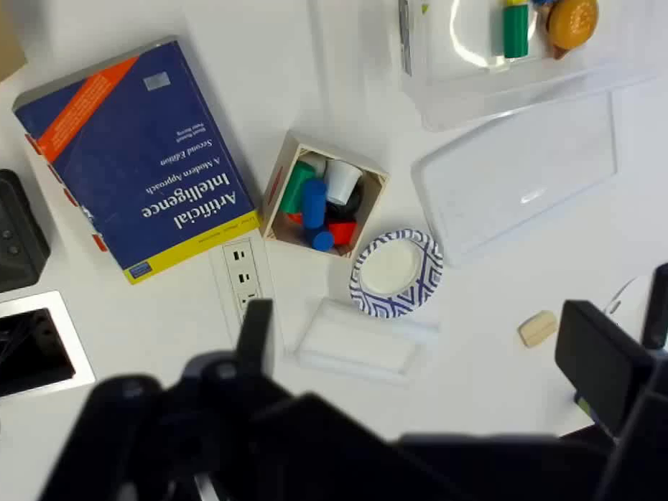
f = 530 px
- how wide is the thick blue book, more than 0.09 m?
- Yep.
